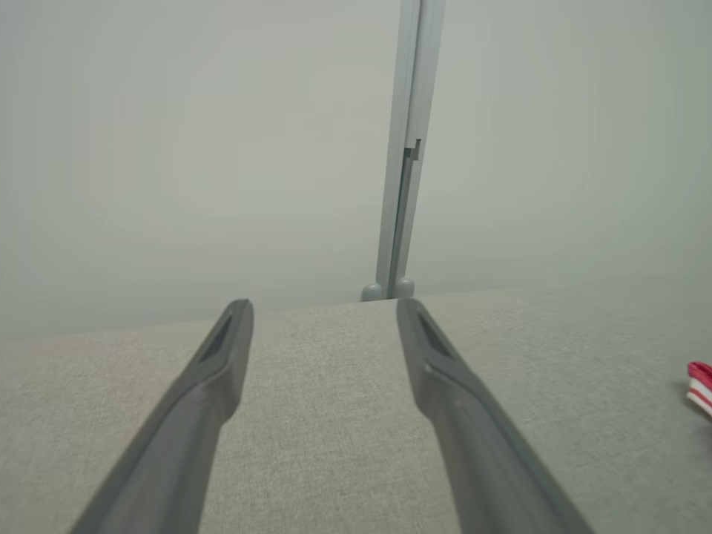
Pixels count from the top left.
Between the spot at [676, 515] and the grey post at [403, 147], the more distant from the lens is the grey post at [403, 147].
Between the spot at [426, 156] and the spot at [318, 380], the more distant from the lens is the spot at [426, 156].
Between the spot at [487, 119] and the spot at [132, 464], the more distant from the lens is the spot at [487, 119].
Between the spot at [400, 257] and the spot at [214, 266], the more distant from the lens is the spot at [400, 257].
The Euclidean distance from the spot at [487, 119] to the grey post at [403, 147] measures 6.3 inches.
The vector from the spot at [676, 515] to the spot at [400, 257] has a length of 22.1 inches.
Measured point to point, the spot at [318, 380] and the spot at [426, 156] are 19.8 inches apart.
